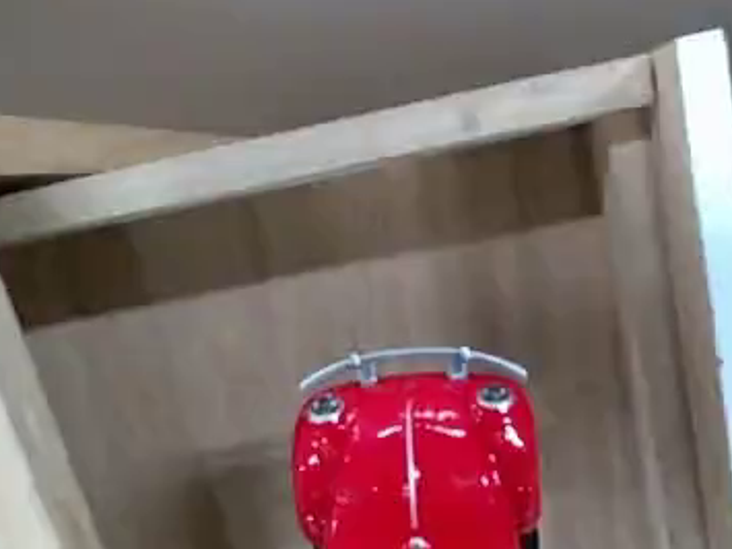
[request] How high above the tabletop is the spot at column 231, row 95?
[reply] ~0 in.
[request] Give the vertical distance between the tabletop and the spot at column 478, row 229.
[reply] ~5 in.
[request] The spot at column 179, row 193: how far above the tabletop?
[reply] ~7 in.
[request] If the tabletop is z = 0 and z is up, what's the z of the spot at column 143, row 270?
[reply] ~5 in.
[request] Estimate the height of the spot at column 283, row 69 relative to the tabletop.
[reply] ~0 in.
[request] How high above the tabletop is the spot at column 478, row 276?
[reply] ~5 in.
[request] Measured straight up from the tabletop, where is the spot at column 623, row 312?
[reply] ~5 in.
